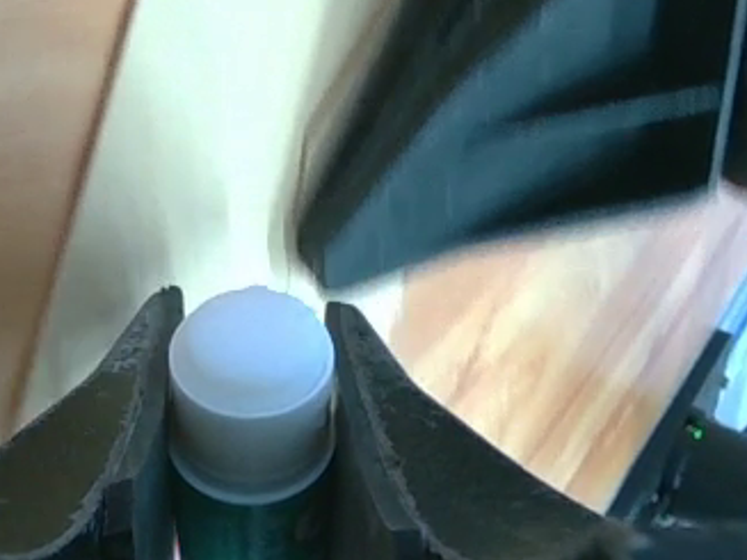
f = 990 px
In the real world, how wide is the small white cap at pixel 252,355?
1.6 cm.
